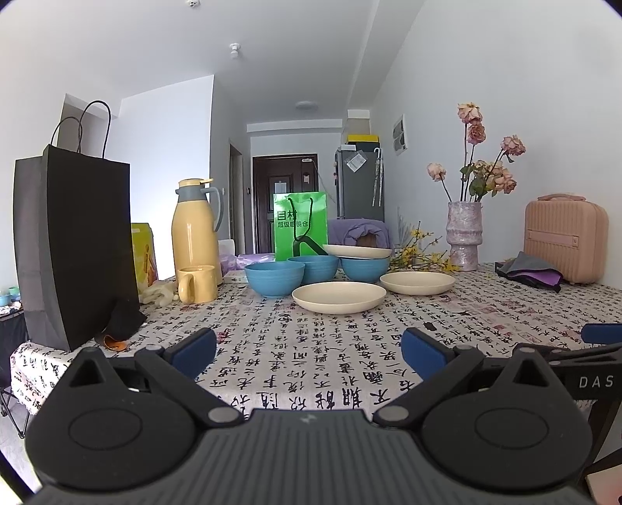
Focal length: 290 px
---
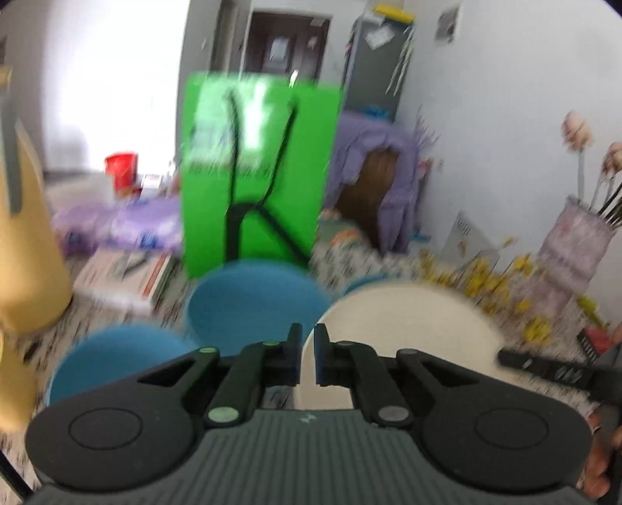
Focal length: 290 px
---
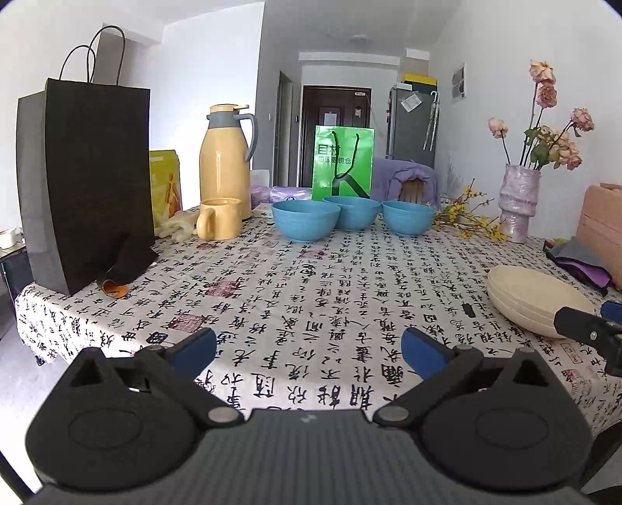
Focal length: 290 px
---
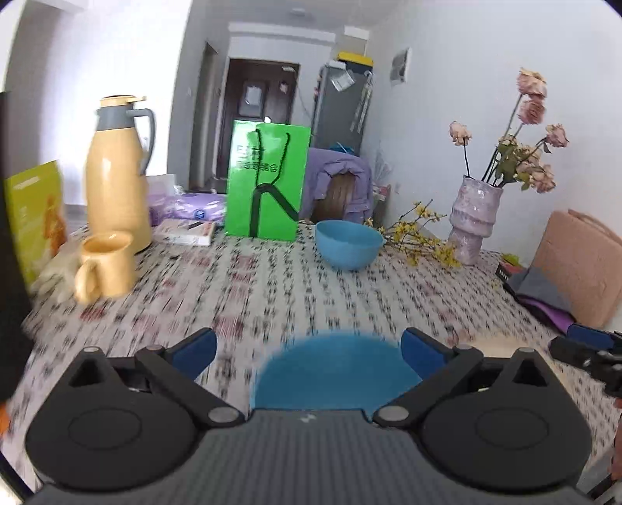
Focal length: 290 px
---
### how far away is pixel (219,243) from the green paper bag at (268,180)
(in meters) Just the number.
0.18

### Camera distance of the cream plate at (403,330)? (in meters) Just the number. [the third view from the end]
0.22

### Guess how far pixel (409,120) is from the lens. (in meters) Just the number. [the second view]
2.17

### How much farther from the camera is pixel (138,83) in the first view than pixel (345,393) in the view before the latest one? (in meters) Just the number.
2.37

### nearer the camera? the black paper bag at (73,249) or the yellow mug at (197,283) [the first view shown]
black paper bag

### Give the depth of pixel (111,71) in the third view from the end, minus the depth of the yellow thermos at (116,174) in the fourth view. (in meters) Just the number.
1.33

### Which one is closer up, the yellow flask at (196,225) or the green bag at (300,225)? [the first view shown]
yellow flask

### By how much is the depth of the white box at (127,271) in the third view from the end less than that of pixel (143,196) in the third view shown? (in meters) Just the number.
0.15

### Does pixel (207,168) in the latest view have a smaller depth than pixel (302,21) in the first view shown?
No.

